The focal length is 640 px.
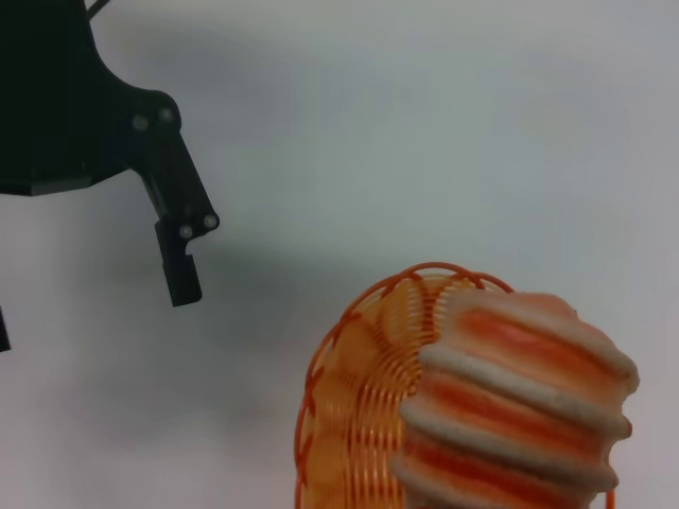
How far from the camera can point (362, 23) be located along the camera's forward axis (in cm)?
42.5

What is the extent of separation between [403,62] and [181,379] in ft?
0.799

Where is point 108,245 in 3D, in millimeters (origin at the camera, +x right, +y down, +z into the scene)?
(-122, -5, 332)

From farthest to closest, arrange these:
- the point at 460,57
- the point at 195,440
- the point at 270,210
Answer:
the point at 460,57
the point at 270,210
the point at 195,440

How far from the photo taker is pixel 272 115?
1.257ft

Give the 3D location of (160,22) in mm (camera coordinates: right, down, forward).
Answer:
(-113, -142, 395)

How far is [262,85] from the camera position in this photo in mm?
390

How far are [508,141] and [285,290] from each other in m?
0.176

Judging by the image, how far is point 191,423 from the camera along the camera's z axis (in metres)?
0.304

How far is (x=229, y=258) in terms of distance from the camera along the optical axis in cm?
34.1

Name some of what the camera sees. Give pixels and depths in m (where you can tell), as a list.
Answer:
- basket (351, 391): 0.316 m
- bread (510, 413)

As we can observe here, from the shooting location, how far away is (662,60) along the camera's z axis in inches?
18.26

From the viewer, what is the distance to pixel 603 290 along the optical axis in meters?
0.376

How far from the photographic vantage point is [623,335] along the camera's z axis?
1.200 feet

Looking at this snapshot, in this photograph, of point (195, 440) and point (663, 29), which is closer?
point (195, 440)

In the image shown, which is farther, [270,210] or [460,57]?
[460,57]

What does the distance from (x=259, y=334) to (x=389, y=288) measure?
0.231ft

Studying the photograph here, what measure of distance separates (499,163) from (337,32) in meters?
0.135
